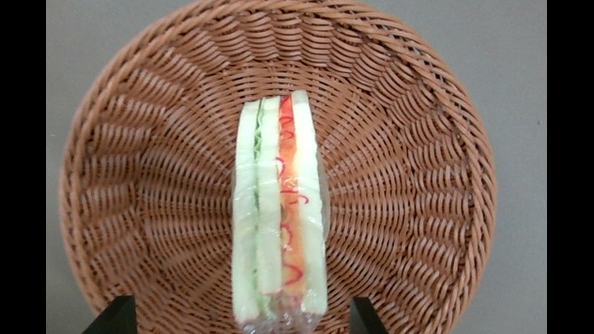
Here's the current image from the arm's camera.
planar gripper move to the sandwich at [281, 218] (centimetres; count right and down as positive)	(1.7, -3.0)
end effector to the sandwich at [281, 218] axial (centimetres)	3.3
